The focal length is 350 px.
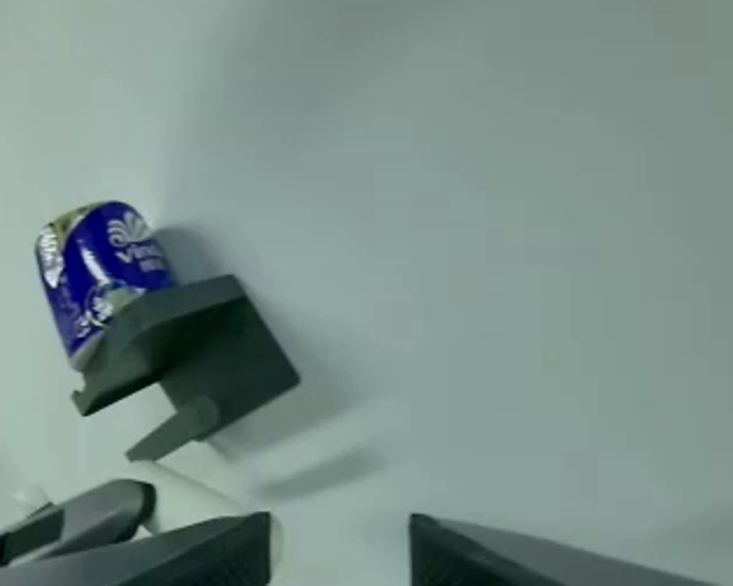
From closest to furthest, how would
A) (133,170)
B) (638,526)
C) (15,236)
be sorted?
(638,526) < (133,170) < (15,236)

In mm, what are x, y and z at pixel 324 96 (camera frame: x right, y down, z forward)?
(-24, -124, 209)

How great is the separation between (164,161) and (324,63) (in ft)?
0.527

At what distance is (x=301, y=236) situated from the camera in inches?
9.14

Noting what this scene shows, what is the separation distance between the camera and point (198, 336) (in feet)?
0.898

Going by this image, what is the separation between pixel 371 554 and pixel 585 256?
0.286m

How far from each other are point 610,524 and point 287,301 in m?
0.273

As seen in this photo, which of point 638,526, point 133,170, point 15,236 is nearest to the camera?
point 638,526

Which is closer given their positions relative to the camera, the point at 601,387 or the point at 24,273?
the point at 601,387

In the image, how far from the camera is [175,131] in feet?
0.843

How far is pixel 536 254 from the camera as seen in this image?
18.2 centimetres

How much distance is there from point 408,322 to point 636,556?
23.5 centimetres

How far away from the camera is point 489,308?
195 millimetres

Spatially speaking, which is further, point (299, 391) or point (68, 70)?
point (68, 70)

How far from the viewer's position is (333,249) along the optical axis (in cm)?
22.5

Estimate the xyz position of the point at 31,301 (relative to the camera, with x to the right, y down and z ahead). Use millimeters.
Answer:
(-554, -5, 441)

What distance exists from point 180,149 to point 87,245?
0.357 ft

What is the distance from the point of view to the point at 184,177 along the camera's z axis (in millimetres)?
262

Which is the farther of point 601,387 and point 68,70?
point 68,70

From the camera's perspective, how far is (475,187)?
0.617 feet

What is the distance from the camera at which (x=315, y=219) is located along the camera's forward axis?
0.226m

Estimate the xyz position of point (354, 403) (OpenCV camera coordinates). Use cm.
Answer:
(-0.8, 7.8, 23.9)

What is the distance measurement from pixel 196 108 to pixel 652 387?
0.360 m
